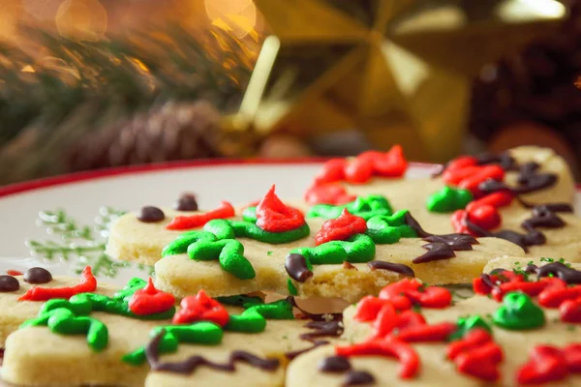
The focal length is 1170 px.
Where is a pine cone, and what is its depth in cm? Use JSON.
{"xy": [152, 137], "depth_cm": 42.9}
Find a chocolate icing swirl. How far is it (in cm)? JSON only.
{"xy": [203, 361], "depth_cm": 22.8}
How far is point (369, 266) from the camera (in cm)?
25.2
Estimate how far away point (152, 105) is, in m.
0.419
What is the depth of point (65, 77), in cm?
39.0
